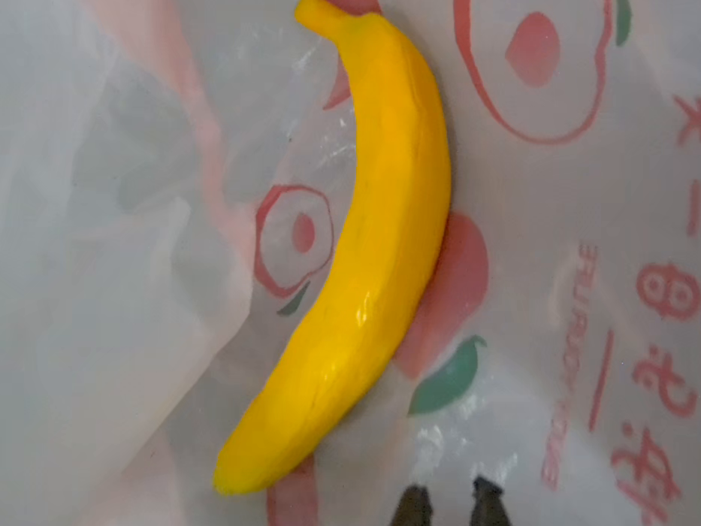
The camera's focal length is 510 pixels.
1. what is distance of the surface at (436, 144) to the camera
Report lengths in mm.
Estimated at 165 millimetres.
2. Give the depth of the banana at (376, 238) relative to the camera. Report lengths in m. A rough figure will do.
Estimated at 0.16 metres.
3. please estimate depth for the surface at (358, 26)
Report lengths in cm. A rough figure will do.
Somewhere near 18 centimetres.
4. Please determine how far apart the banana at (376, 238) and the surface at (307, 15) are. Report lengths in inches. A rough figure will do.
The distance is about 4 inches.
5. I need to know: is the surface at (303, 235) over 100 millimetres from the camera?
yes
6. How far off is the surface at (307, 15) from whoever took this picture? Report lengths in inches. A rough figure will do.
The camera is 8 inches from the surface at (307, 15).
